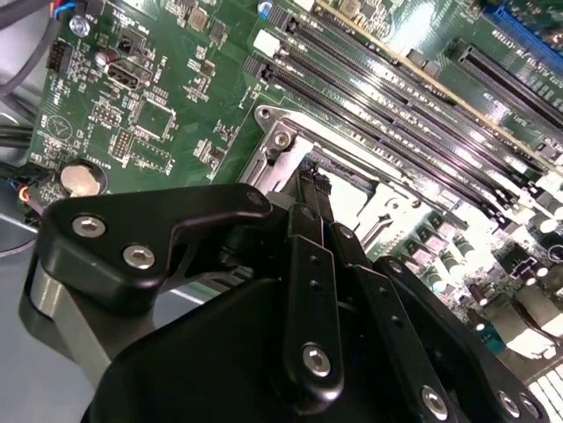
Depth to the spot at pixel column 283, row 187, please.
16.5 cm.
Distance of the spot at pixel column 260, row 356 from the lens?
6.8 cm.
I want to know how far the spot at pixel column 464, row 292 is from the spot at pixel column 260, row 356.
19.6 cm.
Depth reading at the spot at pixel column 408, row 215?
19.3 cm.
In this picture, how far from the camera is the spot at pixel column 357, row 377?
7.3 cm.
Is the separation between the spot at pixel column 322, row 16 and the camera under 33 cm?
Yep.
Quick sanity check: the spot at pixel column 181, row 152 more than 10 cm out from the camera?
Yep.
